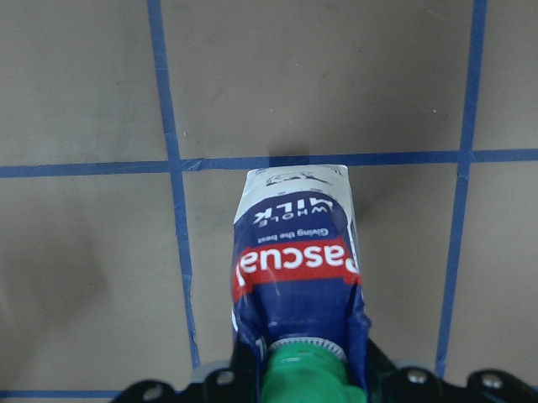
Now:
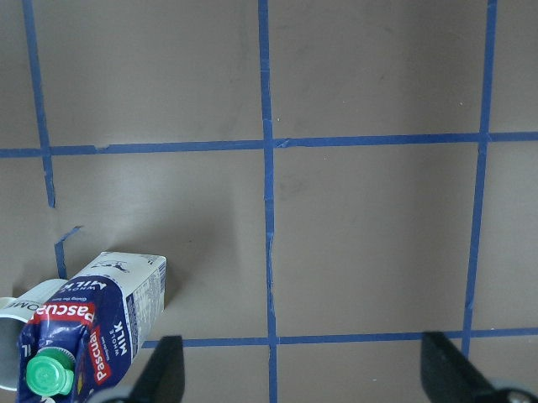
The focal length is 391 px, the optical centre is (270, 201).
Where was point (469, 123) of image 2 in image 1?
[445, 138]
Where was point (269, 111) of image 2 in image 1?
[172, 123]
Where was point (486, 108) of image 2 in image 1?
[470, 117]
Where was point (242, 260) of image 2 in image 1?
[155, 306]
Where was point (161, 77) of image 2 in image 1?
[26, 80]
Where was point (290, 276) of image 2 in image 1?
[215, 324]
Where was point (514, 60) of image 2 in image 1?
[514, 49]
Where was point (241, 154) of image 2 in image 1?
[141, 178]
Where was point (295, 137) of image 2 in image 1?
[209, 157]
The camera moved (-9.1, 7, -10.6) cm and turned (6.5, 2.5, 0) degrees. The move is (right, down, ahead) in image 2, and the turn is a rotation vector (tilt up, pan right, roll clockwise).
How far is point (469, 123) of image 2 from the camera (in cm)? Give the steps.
Match in image 1: (445, 138)
Lens distortion: small
Corrected for the turn = (445, 138) rotated by (-6.5, -2.5, 0) degrees = (423, 184)
Disparity in y = 184 − 123 = 61 px
Pixels from centre = 184 − 201 = -17 px
Depth = (focal length × move down − pixels from centre × move ahead) ÷ disparity = (391 × 7 − (-17) × (-10.6)) ÷ 61 = (2737 − 180.2) ÷ 61 = 2556.8 ÷ 61 = 41.9 cm
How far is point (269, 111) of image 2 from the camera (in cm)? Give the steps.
Match in image 1: (172, 123)
Lens distortion: small
Corrected for the turn = (172, 123) rotated by (-6.5, -2.5, 0) degrees = (155, 168)
Disparity in x = 155 − 269 = -114 px
Pixels from centre = 155 − 270 = -115 px
Depth = (focal length × move right − pixels from centre × move ahead) ÷ disparity = (391 × (-9.1) − (-115) × (-10.6)) ÷ (-114) = (-3558.1 − 1219) ÷ (-114) = -4777.1 ÷ (-114) = 41.9 cm
